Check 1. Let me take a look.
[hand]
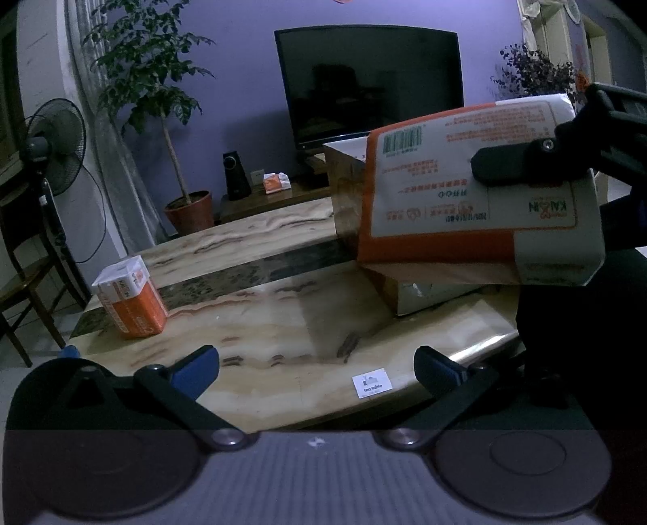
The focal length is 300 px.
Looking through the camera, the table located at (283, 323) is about 46.2 centimetres away.
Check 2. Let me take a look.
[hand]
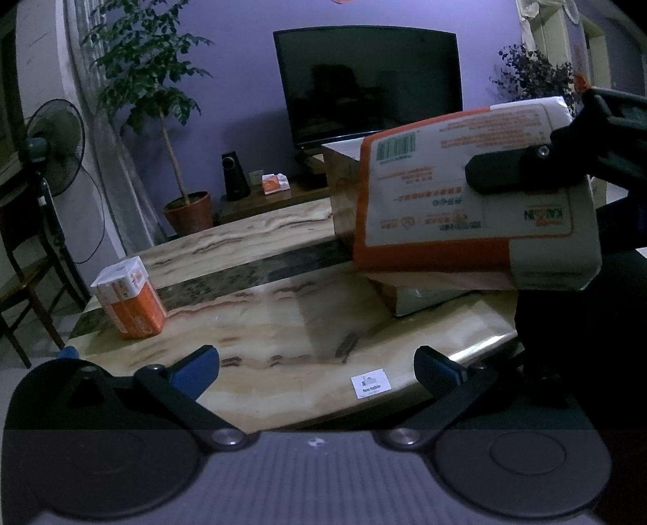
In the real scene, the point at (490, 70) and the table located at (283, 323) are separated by 240.2 centimetres, point to point.
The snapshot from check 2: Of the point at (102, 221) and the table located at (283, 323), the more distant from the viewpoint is the point at (102, 221).
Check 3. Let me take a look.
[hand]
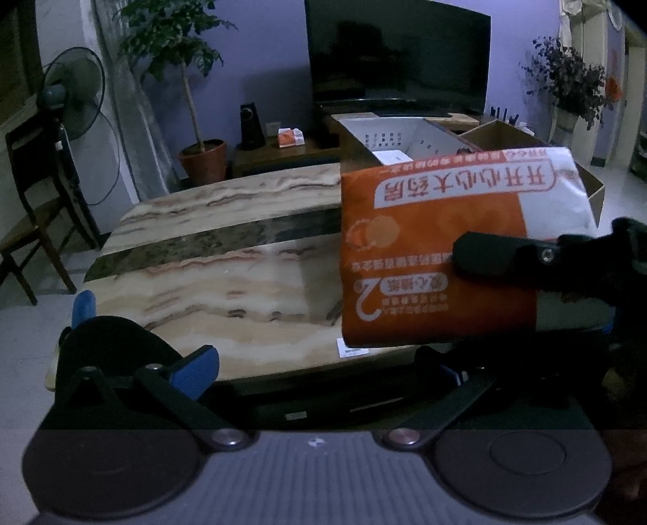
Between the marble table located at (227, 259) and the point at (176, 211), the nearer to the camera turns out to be the marble table located at (227, 259).
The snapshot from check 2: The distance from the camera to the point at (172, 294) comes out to 58.6 centimetres.
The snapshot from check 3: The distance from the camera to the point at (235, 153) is 148.8 centimetres.
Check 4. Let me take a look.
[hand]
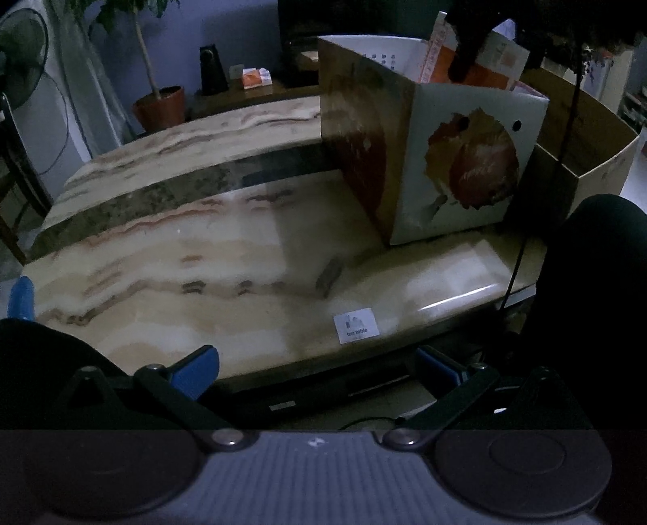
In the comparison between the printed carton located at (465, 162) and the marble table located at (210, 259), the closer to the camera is the printed carton.
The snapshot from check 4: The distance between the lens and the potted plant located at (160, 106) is 96.8 centimetres.
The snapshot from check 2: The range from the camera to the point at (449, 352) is 36.1 centimetres.
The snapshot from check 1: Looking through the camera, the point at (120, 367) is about 42.0 centimetres away.
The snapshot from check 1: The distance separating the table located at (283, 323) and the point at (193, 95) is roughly 149.5 centimetres.
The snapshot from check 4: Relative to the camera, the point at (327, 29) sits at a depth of 103.5 centimetres.
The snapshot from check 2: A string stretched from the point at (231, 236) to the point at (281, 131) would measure 104.4 centimetres.
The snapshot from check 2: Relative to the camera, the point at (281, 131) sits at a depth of 154.1 centimetres.
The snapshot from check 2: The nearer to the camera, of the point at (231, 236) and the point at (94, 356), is the point at (94, 356).
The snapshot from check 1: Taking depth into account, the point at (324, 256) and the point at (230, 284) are 19.8 centimetres apart.
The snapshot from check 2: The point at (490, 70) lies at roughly 156.3 centimetres from the camera.
